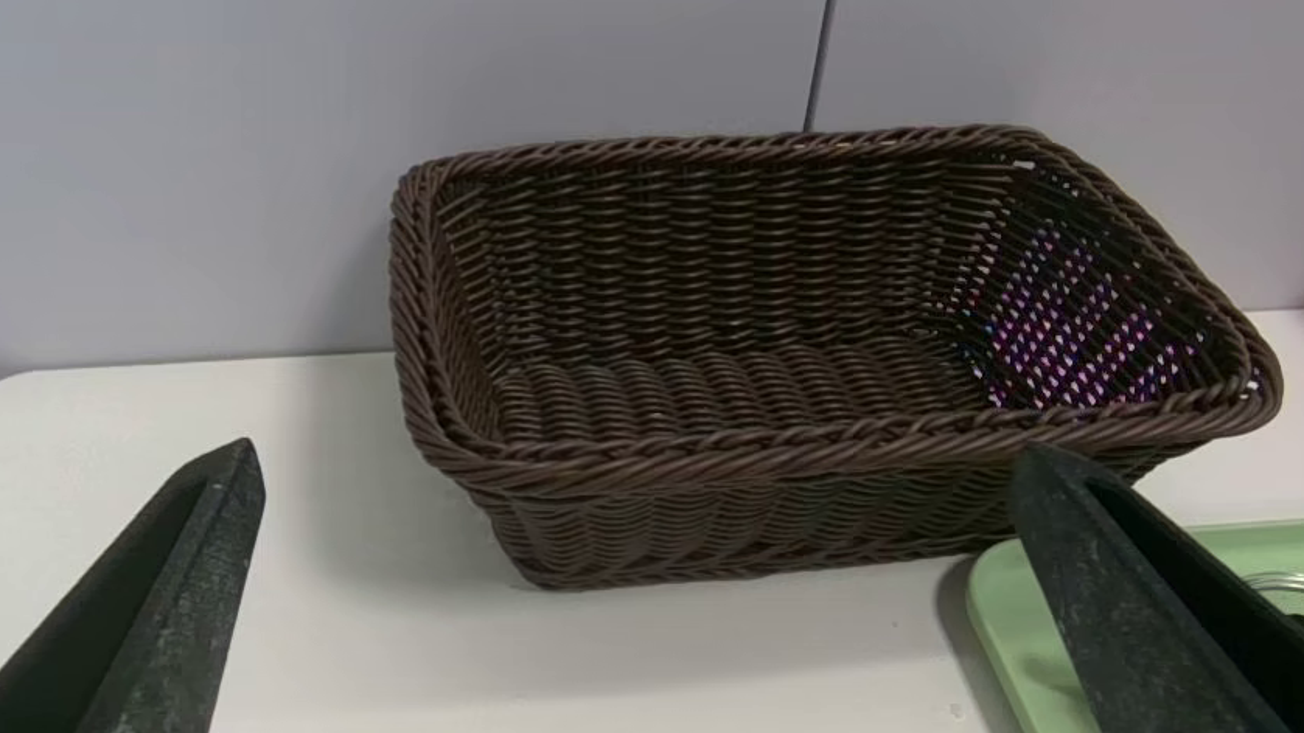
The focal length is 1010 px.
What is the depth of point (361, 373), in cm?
49.7
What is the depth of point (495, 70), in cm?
41.4
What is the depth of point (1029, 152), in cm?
43.7
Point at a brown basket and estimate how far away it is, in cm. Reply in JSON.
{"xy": [804, 350], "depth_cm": 48.7}
